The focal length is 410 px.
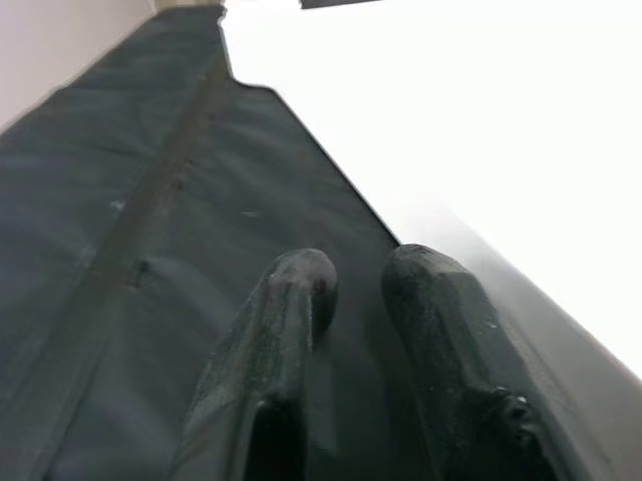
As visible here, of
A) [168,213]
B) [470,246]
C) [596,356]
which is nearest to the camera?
[596,356]

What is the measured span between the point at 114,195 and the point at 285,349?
0.136 metres

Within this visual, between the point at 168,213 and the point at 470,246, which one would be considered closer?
the point at 470,246

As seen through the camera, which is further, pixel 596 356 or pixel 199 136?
pixel 199 136

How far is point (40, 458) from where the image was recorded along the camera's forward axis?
0.313 ft

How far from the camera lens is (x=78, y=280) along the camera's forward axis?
0.133m

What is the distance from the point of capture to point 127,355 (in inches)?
4.49

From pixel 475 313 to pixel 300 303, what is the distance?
2.9 cm

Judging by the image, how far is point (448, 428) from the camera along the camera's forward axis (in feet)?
0.203

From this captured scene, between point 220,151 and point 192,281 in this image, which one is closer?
point 192,281

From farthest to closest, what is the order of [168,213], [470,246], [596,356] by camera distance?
1. [168,213]
2. [470,246]
3. [596,356]

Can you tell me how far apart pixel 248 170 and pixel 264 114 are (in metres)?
0.053

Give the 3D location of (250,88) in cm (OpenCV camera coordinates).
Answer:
(-4.4, -8.8, 24.1)

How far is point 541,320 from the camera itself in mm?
86

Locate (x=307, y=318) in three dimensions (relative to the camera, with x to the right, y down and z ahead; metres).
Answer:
(-0.003, 0.014, 0.070)

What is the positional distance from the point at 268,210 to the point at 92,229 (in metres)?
0.065

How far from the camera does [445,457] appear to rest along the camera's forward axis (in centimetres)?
6.4

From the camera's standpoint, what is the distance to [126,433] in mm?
98

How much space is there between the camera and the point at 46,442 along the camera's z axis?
0.322 ft

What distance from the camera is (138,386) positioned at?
10.7 cm

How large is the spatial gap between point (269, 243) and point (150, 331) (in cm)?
4.7

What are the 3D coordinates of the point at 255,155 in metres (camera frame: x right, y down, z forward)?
(-0.032, -0.037, 0.187)

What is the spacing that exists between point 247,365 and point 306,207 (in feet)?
0.326
